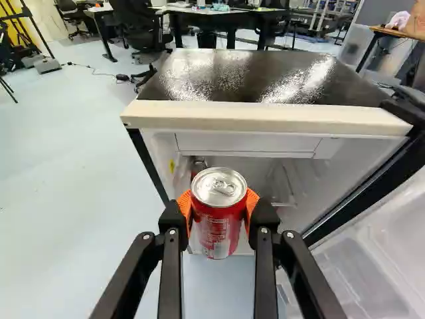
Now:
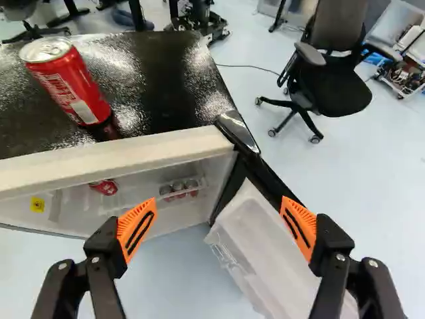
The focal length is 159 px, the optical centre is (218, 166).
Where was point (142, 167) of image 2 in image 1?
[313, 127]
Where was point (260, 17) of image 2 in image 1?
hidden
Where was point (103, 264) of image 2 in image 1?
on the gripper
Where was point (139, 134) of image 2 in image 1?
[303, 103]
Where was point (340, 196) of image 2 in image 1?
out of view
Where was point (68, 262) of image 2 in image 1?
on the gripper
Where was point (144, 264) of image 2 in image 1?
[196, 281]
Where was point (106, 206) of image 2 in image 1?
hidden
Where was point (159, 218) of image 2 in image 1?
hidden
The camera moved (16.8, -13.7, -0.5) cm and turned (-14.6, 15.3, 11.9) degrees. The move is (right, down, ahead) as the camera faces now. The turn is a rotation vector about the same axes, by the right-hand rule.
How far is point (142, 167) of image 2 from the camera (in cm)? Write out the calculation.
Match in image 1: (313, 127)
Lens distortion: small
Without the rotation = (313, 127) rotated by (14.6, -15.3, -11.9) degrees = (256, 72)
Parallax in x = 256 - 142 = 114 px
Pixels from centre = 256 - 218 = 38 px
Depth = (focal length × move right - pixels from centre × move ahead) / parallax = (159 × 16.8 - 38 × (-0.5)) / 114 = (2671.2 - (-19)) / 114 = 2690.2 / 114 = 23.6 cm
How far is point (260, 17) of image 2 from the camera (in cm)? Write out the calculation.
Match in image 1: hidden, so can't triangulate
Depth ≈ 259.1 cm
